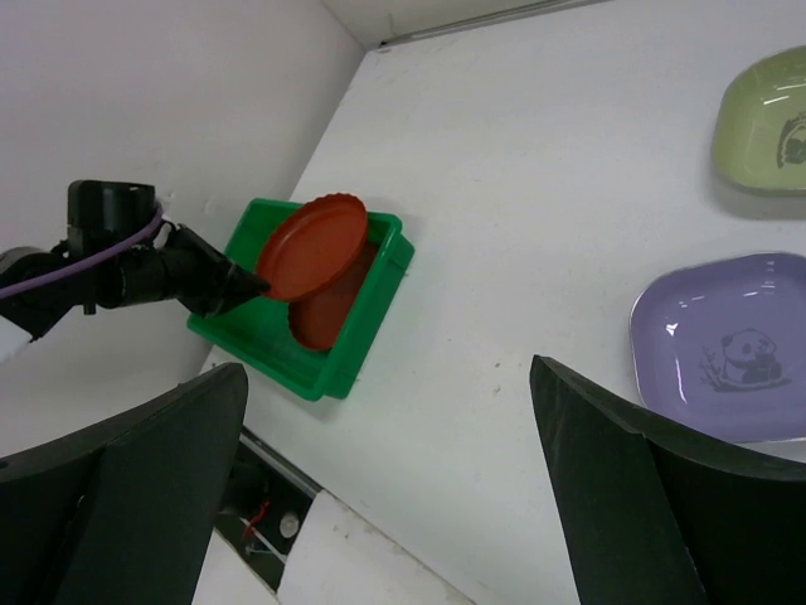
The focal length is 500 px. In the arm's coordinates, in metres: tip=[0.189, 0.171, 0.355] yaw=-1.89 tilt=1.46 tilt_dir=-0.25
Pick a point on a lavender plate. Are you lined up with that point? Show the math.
Lavender plate: at (731, 359)
Where the gripper would land, going straight down: (650, 518)
Offset right in the image ≈ 0.089 m
Offset up in the image ≈ 0.106 m
Image right, in the arm's axes = (cos(yaw), sin(yaw)) = (cos(-1.89), sin(-1.89)) = (-0.314, -0.949)
Image up, in the arm's axes = (-sin(yaw), cos(yaw)) = (0.949, -0.314)
Move = offset right · image right + offset up · image up = 0.089 · (-0.314, -0.949) + 0.106 · (0.949, -0.314) = (0.073, -0.118) m
Goal = tip + move = (0.189, 0.171) + (0.073, -0.118) = (0.262, 0.053) m
Length of the move = √(0.073² + (-0.118)²) = 0.139 m
Lined up (within 0.02 m)? 0.139 ≥ 0.02, so no
